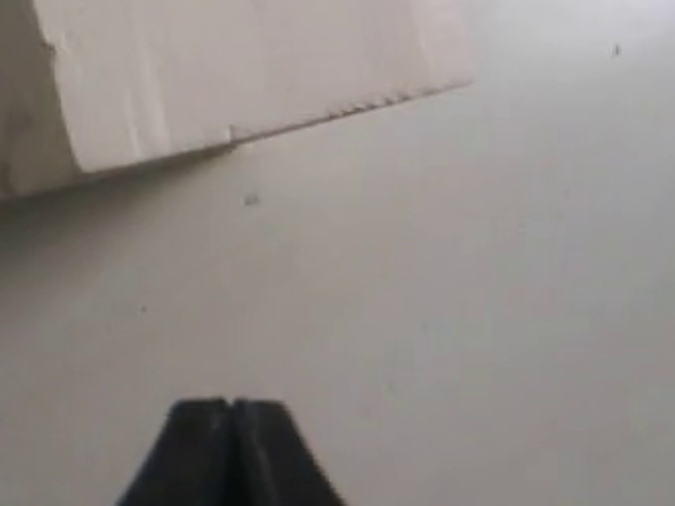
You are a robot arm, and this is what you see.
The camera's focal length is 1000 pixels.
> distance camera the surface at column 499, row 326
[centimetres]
29.1 cm
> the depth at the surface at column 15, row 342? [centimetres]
20.7 cm
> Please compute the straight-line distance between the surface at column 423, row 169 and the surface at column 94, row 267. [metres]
0.101 m
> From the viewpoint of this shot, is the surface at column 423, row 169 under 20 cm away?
nope
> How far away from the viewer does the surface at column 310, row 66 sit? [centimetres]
15.6 cm
